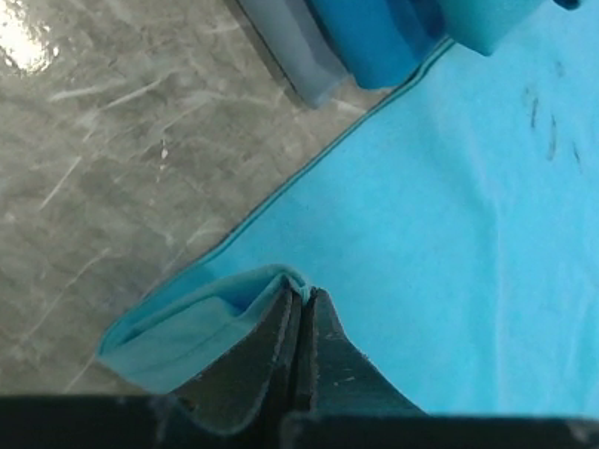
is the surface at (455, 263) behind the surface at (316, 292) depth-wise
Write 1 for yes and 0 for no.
1

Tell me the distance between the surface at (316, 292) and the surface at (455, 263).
16.7cm

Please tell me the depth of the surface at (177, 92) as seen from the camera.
20.1cm

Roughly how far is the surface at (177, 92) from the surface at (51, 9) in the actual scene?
4.5cm

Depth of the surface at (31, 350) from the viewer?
19.3cm

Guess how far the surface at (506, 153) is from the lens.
29.2cm

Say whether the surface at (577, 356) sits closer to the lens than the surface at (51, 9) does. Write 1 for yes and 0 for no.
0

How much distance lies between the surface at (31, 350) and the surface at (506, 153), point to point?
23.0cm

